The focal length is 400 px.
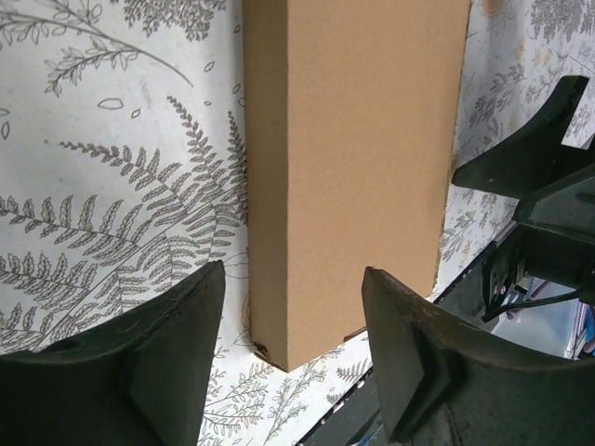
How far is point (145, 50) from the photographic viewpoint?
14.9 cm

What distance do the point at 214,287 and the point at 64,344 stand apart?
0.052 meters

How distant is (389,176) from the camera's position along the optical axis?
0.695 feet

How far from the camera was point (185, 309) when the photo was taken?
0.328 ft

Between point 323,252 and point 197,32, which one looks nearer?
point 197,32

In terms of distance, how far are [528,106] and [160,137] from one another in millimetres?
381

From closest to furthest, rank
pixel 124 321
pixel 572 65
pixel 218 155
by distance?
pixel 124 321
pixel 218 155
pixel 572 65

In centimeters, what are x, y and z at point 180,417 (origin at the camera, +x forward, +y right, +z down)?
(9.5, -2.8, 4.7)

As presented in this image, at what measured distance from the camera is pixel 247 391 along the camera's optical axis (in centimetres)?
22.5

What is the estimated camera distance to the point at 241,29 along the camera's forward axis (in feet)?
0.566

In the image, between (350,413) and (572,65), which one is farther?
(572,65)

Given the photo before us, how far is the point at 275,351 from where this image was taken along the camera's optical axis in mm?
201

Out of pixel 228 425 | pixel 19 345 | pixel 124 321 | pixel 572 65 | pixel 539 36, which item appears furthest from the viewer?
pixel 572 65

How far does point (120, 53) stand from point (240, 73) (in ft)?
0.168

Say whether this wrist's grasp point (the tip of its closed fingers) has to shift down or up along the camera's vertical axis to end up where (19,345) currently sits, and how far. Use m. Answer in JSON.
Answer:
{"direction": "down", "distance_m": 0.024}

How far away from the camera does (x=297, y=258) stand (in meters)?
0.183

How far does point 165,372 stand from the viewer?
84mm

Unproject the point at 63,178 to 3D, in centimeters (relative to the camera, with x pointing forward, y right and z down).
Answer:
(14.1, -8.2, -1.5)

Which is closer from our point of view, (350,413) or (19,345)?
(19,345)

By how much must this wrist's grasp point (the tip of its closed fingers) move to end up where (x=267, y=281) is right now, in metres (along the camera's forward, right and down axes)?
(0.045, -0.014, 0.008)

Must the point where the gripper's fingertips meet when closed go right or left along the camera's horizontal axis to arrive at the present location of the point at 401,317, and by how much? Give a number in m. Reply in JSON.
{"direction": "right", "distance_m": 0.026}

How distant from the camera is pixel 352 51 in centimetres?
17.5

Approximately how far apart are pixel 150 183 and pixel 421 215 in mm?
159

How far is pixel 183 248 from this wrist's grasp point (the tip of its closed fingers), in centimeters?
5.8

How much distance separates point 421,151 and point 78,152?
0.171 metres

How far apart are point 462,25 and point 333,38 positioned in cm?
10.4

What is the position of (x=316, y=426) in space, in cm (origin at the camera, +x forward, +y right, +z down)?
(27.8, 1.3, 14.3)
